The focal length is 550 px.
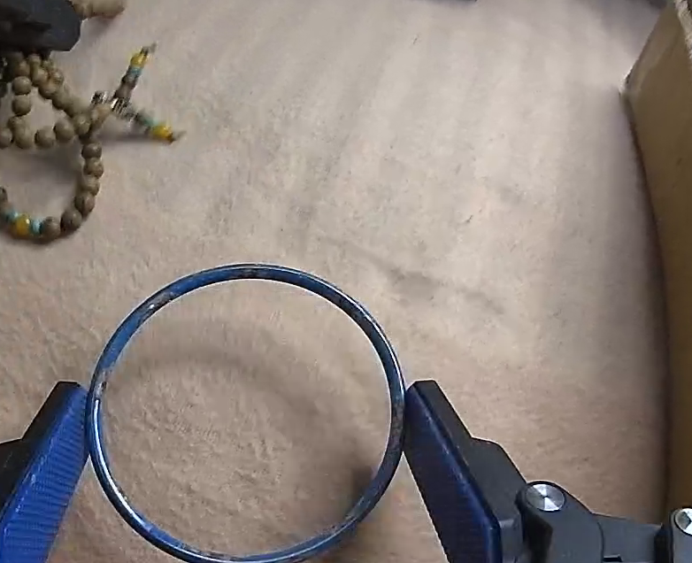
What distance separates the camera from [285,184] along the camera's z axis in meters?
0.169

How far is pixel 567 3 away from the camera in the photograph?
26.3 centimetres

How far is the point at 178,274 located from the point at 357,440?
0.067 meters

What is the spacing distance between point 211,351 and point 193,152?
0.071 meters

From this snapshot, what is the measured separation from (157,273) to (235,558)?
82 millimetres

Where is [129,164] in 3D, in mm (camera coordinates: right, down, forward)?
(-70, -39, 166)

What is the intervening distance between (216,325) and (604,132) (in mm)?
175

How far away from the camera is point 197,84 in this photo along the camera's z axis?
18.8 centimetres

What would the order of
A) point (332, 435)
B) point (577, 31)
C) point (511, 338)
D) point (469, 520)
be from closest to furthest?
point (469, 520), point (332, 435), point (511, 338), point (577, 31)

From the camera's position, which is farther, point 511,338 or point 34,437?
point 511,338

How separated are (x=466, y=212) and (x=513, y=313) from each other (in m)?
0.037

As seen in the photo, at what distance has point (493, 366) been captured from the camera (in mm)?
148

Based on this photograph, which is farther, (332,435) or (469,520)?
(332,435)

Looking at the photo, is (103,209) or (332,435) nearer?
(332,435)

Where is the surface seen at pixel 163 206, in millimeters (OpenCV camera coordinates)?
(-56, -23, 160)

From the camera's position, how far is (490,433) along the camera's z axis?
5.46 inches

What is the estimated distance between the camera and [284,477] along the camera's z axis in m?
0.126

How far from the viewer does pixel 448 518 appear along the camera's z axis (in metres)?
0.093

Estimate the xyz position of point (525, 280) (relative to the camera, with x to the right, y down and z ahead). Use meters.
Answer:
(0.056, 0.000, 0.164)

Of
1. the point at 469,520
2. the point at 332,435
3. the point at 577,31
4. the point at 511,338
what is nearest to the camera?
the point at 469,520

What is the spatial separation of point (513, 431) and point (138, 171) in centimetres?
13.9

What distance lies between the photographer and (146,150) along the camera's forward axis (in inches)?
6.68

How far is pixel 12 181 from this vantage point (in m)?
0.156
